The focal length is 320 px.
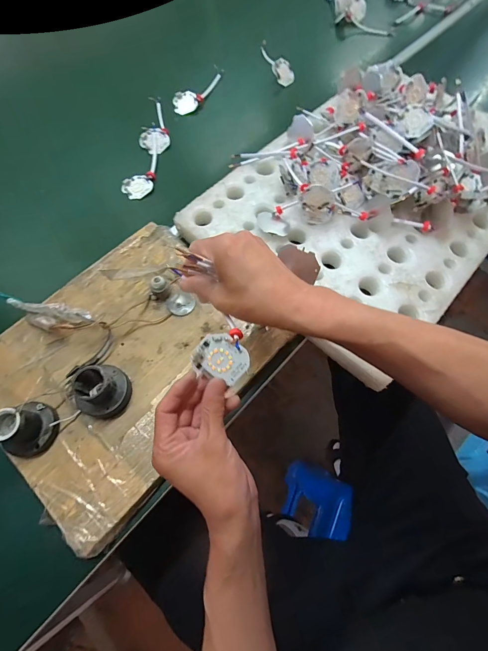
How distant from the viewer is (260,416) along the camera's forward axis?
43.81 inches

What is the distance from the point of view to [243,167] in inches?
20.45

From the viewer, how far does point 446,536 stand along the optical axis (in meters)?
0.430

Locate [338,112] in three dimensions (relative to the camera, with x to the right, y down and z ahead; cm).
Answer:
(14.9, -33.5, 50.7)

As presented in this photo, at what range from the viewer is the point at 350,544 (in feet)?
1.563

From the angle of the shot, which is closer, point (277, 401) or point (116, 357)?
point (116, 357)

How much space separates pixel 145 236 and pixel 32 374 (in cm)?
23.9

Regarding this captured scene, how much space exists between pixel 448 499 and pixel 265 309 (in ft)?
1.319

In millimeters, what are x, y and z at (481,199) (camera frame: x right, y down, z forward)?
(353, -187, 477)

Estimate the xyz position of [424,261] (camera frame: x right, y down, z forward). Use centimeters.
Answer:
(25.1, -8.9, 44.6)

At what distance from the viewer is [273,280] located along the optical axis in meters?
0.275

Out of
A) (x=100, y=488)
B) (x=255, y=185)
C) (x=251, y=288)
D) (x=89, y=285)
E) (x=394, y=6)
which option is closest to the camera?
(x=251, y=288)

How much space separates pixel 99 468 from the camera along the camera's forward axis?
13.75 inches

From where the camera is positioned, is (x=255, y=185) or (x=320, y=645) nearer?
(x=320, y=645)

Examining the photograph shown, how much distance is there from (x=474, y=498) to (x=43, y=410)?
1.932 ft

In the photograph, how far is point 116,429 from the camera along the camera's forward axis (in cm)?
36.5

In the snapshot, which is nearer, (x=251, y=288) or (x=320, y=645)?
(x=251, y=288)

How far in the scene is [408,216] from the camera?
47.7cm

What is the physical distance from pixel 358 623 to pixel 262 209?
537 mm

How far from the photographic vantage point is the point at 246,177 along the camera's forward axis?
1.676ft

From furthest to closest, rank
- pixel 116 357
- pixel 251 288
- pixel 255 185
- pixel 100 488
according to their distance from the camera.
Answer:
pixel 255 185
pixel 116 357
pixel 100 488
pixel 251 288

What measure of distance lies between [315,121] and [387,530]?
678mm

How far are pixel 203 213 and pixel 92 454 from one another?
350 mm
